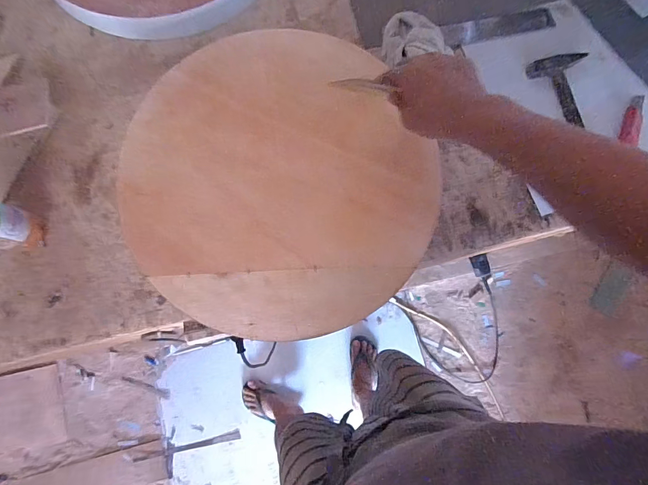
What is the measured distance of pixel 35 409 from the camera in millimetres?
1215

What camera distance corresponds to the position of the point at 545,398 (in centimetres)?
127.8

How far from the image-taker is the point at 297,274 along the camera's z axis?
53.0 centimetres

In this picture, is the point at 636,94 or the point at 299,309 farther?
the point at 636,94

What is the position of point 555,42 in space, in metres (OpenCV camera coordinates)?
(0.414, -0.356, 0.638)

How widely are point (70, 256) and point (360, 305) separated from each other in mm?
472

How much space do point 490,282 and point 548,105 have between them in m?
0.830

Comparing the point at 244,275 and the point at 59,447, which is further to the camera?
the point at 59,447

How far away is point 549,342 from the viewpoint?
1.319 meters

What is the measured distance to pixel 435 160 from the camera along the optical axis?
0.541 metres

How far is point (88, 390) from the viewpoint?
1.252 meters

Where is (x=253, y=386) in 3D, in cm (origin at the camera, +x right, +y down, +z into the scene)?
(-24.8, 51.0, 124.9)

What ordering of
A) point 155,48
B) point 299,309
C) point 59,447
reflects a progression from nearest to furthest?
point 299,309 → point 155,48 → point 59,447

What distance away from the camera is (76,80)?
2.019 ft

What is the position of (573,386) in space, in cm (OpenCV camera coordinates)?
(92.9, 53.7, 128.1)

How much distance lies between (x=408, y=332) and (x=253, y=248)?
92.9cm

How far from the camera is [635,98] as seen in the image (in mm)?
610

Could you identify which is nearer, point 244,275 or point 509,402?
point 244,275

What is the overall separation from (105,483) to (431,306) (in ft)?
4.222

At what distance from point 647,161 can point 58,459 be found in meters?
1.771

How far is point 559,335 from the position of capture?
131.8 cm

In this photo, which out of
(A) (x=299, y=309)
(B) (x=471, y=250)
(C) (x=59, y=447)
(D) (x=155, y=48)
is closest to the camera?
(A) (x=299, y=309)

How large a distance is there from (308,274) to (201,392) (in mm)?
1000
